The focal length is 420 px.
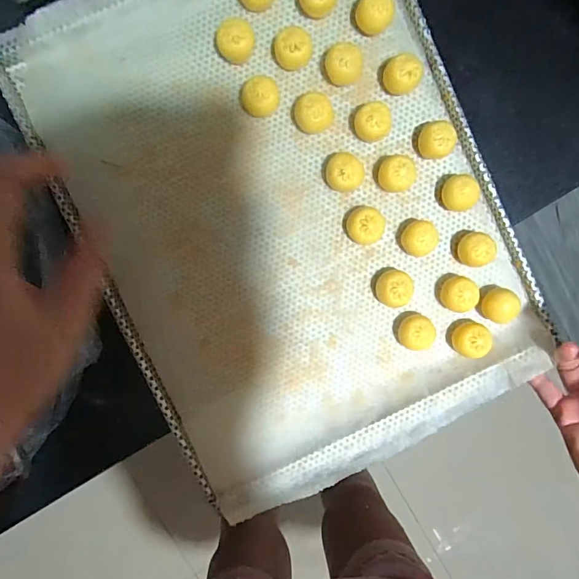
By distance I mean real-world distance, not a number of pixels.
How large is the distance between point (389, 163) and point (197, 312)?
18.7 centimetres

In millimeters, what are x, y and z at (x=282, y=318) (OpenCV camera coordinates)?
(-6, 23, 335)

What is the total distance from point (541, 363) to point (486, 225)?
0.117 meters

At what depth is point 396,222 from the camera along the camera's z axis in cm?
33.8

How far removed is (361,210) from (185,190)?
13.7 centimetres

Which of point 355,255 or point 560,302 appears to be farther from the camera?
point 560,302

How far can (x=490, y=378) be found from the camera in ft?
1.087

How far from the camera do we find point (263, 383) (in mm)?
336

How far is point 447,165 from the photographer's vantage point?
0.340 meters

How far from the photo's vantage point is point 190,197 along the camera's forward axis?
0.325 m

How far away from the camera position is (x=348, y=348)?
339 mm

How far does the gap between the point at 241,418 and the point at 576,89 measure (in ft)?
1.259

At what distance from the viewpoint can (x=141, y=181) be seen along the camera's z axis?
1.045ft

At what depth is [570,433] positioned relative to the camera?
306 millimetres

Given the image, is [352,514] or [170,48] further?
[352,514]

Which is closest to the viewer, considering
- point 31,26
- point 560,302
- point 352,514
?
point 31,26

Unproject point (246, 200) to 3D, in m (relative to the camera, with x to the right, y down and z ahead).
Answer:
(-0.034, -0.070, 0.328)

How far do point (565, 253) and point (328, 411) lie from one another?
1145 millimetres

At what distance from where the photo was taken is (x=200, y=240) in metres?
0.326

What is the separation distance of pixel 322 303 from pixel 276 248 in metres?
0.058

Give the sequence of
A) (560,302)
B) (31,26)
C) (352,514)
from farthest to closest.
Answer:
(560,302) > (352,514) > (31,26)

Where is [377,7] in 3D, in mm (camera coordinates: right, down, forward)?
(65, -206, 305)

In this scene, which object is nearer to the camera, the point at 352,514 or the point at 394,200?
the point at 394,200
